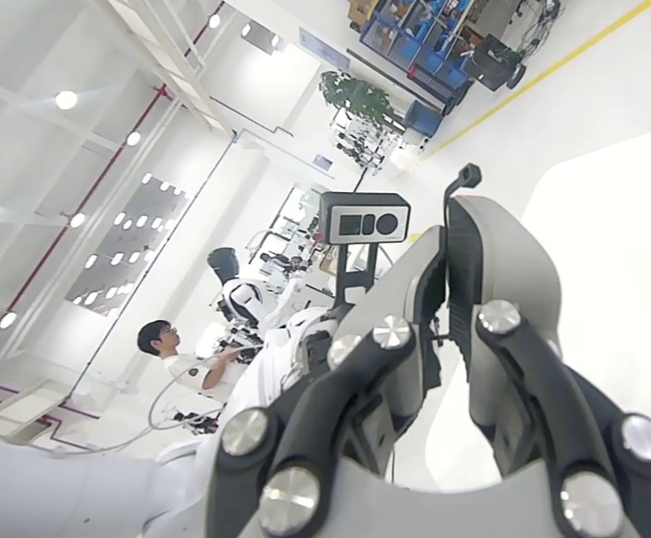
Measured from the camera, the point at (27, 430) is 730.0 cm away.
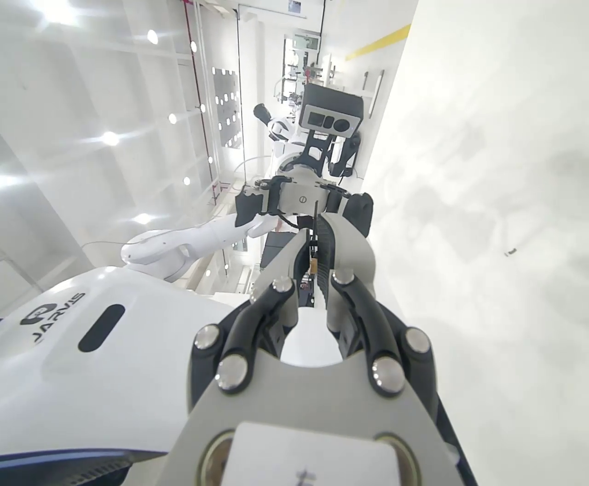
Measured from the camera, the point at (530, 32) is 20.8 cm away.
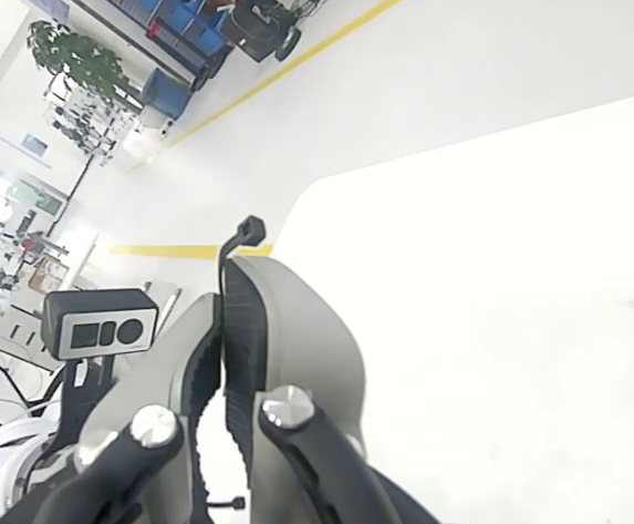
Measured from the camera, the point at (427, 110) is 193.4 cm away.
